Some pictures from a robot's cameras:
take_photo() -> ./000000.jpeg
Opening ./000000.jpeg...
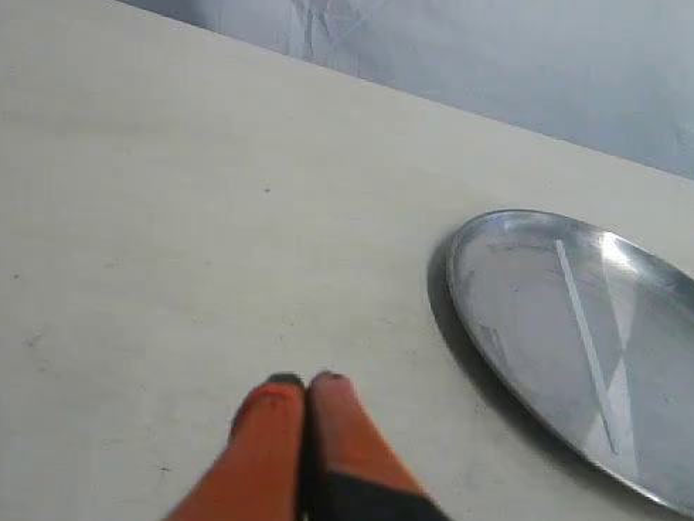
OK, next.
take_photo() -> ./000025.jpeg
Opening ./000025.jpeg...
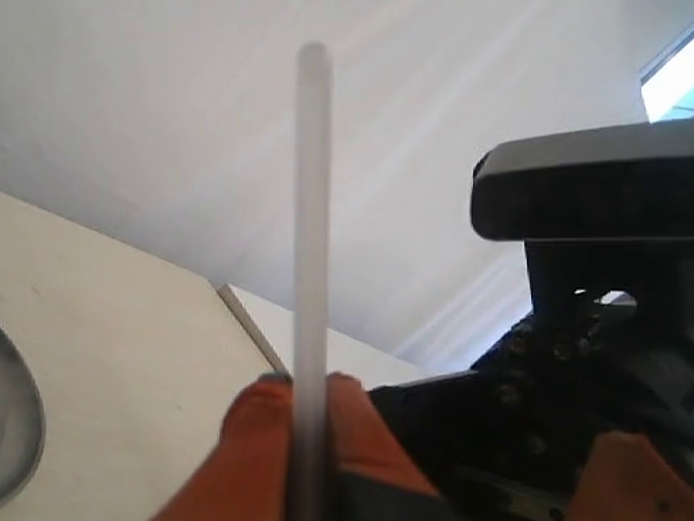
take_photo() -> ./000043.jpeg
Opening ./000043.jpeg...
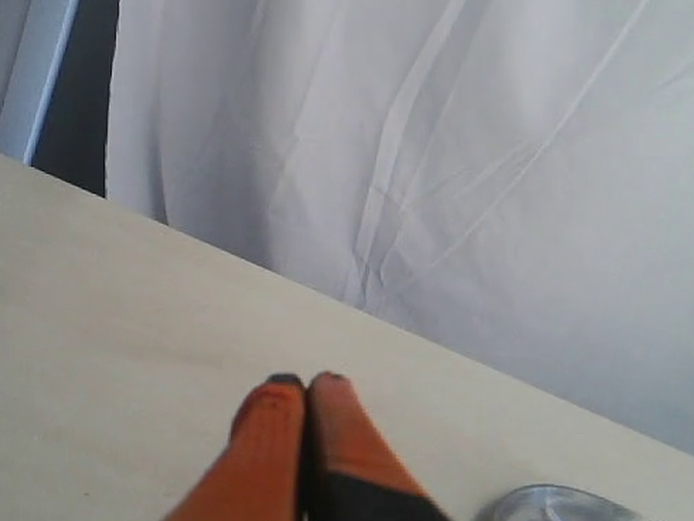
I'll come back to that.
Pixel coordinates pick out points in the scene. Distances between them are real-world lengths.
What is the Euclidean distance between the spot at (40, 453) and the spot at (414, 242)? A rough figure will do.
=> 58 centimeters or so.
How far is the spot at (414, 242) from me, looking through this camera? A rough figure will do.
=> Approximately 88 centimeters.
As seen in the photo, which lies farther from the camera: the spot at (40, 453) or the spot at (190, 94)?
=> The spot at (190, 94) sits farther back.
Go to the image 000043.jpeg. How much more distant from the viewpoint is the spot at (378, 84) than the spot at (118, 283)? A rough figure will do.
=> I'd say 25 centimeters.
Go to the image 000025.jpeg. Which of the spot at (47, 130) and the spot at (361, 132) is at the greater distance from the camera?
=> The spot at (361, 132) is the farther one.
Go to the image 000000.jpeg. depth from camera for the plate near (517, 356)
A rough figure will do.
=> Its depth is about 44 centimeters.
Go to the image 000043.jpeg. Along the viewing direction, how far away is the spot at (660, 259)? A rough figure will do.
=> About 88 centimeters.
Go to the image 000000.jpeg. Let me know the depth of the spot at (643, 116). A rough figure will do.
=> Depth: 91 centimeters.
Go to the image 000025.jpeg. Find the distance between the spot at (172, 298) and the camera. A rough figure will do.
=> The camera is 100 centimeters from the spot at (172, 298).
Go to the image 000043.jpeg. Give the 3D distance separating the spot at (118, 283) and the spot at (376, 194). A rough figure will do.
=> It's about 38 centimeters.
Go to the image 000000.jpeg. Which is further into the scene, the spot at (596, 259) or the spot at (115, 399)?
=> The more distant is the spot at (596, 259).
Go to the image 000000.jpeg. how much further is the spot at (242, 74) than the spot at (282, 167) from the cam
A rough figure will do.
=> Something like 9 centimeters.
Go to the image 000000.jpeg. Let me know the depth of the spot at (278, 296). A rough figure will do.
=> About 40 centimeters.
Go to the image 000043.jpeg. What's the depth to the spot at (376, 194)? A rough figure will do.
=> The spot at (376, 194) sits about 86 centimeters away.
